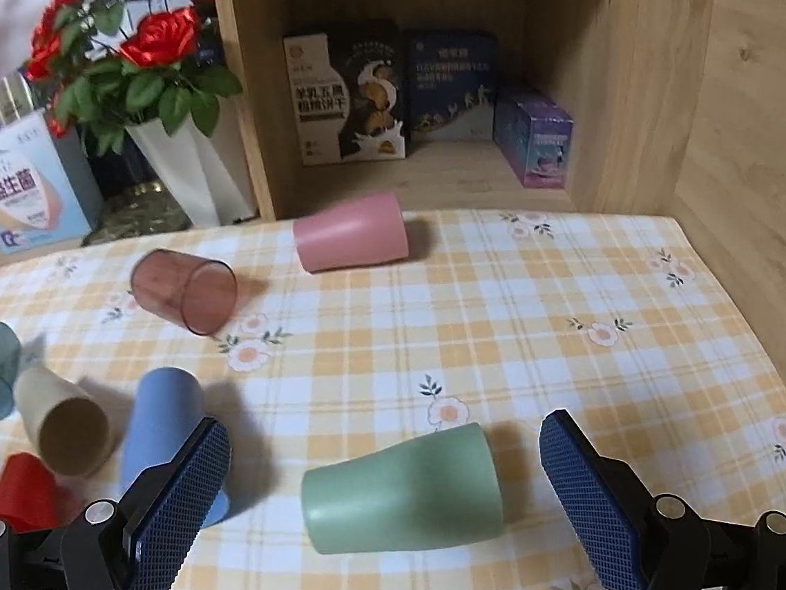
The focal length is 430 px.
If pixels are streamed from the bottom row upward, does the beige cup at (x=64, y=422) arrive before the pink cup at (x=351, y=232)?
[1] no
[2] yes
2

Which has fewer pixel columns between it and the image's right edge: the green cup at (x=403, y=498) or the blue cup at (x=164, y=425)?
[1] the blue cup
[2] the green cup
2

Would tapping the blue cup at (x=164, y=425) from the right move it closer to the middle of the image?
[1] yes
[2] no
2

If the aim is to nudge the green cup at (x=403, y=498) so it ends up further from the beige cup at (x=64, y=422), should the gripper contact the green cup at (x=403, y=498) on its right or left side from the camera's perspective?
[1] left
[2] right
1

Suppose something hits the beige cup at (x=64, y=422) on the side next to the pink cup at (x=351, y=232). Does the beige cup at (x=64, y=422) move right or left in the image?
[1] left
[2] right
1

